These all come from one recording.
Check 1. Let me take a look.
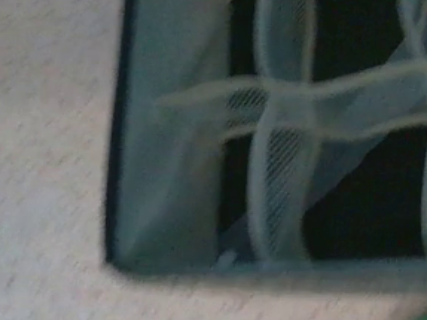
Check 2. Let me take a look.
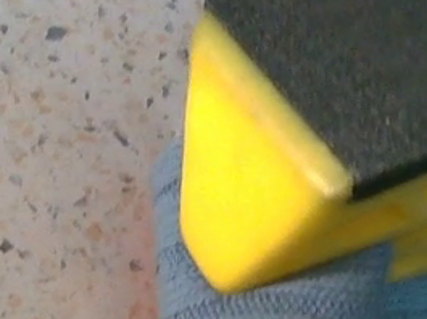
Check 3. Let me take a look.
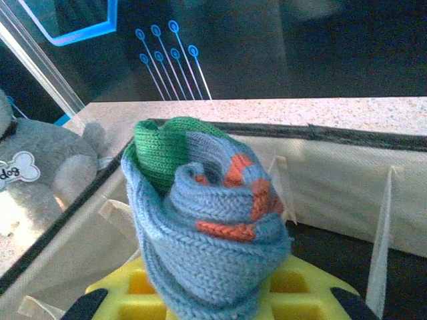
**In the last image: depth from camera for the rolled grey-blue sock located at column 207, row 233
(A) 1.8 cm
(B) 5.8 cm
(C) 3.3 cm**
(B)

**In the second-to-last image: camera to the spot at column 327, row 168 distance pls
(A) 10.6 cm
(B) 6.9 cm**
(B)

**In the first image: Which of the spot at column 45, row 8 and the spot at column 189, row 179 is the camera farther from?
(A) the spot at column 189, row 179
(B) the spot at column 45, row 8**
(B)

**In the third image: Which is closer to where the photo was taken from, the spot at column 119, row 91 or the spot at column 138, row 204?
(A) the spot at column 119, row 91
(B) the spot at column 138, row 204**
(B)

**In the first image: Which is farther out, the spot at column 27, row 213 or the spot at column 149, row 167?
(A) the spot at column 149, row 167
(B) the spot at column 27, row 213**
(B)

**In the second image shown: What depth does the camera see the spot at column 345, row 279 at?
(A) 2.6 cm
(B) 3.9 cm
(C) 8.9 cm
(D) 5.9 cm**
(C)

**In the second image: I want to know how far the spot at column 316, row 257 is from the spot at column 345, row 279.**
0.7 cm

